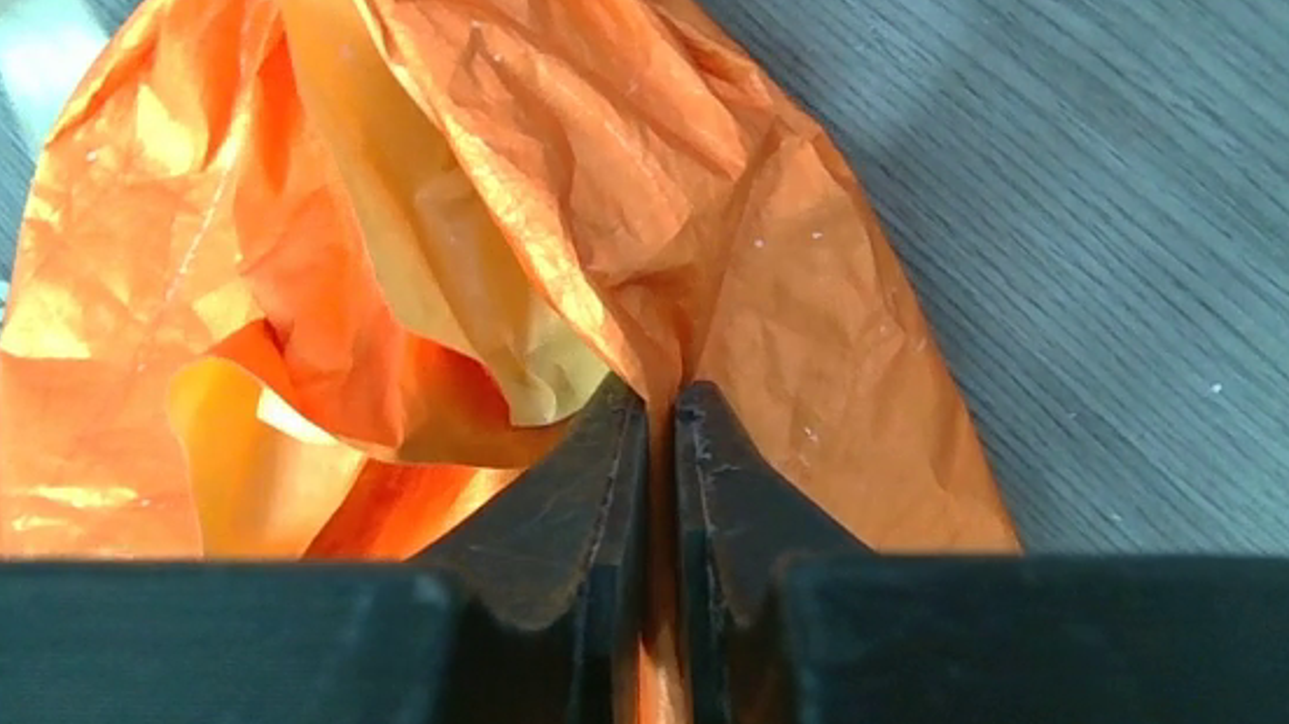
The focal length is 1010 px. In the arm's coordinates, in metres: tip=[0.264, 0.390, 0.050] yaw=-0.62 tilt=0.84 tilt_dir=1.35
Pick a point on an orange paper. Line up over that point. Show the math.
Orange paper: pixel (437, 188)
Spot straight below the gripper: (740, 358)
Error right in the picture ≈ -0.021 m
Error up in the picture ≈ 0.032 m
Picture right, in the arm's axes = (cos(yaw), sin(yaw)) = (cos(-0.62), sin(-0.62)) = (0.814, -0.581)
Picture up, in the arm's axes = (-sin(yaw), cos(yaw)) = (0.581, 0.814)
Move = error right × picture right + error up × picture up = -0.021 × (0.814, -0.581) + 0.032 × (0.581, 0.814) = (0.001, 0.038) m
New position = tip + move = (0.264, 0.390) + (0.001, 0.038) = (0.265, 0.428) m
Distance to move = √(0.001² + 0.038²) = 0.038 m
Already lined up (within 0.02 m)? 0.038 ≥ 0.02, so no
